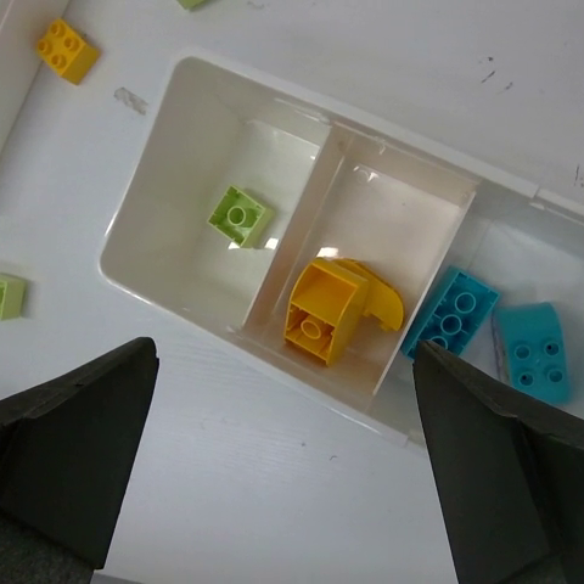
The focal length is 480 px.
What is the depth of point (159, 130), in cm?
26.6
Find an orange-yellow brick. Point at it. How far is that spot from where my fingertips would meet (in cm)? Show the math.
Where the fingertips would meet: at (282, 350), depth ≈ 14.9 cm
Orange-yellow brick: at (62, 48), depth ≈ 35.1 cm
Forward = object depth - fingertip depth = 35.1 - 14.9 = 20.2 cm
Right of the fingertips ≈ -17.2 cm
Down from the fingertips ≈ -19.8 cm
Straight-line distance = √(forward² + right² + down²) = √(20.2² + (-17.2)² + (-19.8)²) = 33.1 cm
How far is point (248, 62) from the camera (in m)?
0.341
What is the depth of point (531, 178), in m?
0.307
